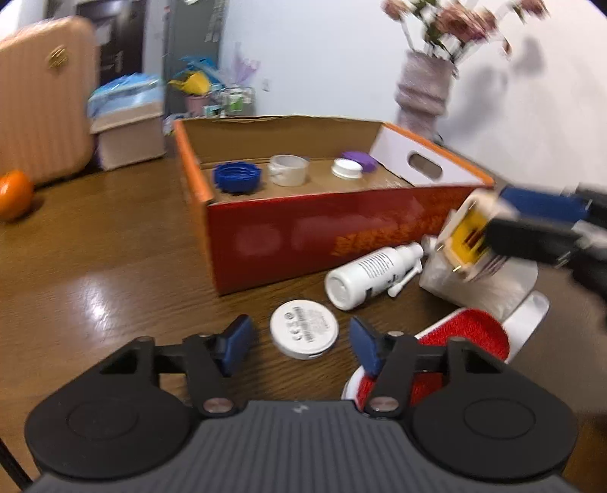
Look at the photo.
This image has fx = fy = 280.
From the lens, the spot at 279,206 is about 15.8 cm away.
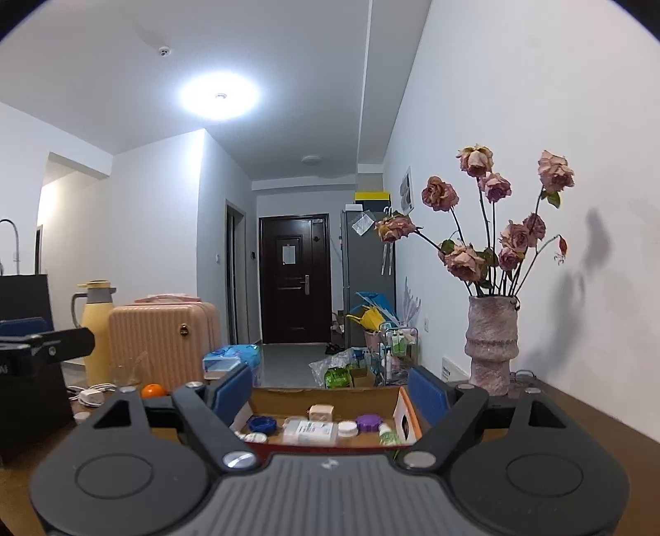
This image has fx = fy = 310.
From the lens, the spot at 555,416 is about 6.7 cm away.
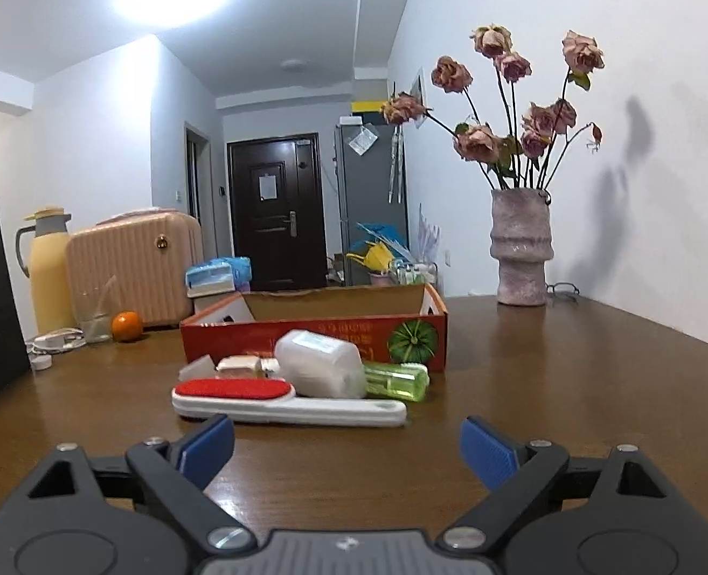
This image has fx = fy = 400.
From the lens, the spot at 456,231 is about 191.7 cm away.
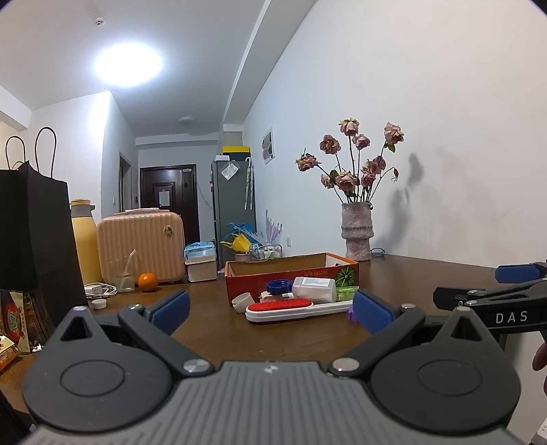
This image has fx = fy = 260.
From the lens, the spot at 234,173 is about 340.3 cm away.
